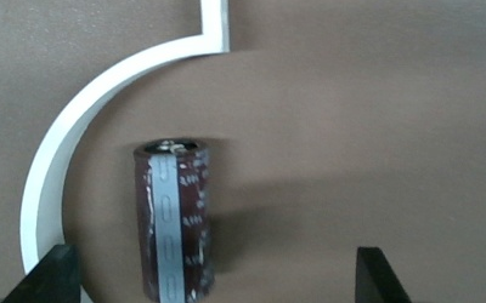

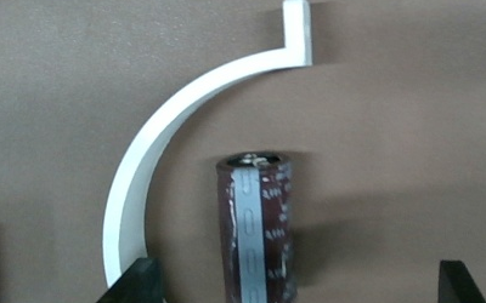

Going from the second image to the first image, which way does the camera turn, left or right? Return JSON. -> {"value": "right"}
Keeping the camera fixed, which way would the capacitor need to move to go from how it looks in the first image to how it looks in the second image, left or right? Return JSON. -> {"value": "right"}
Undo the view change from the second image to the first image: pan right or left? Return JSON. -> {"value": "left"}
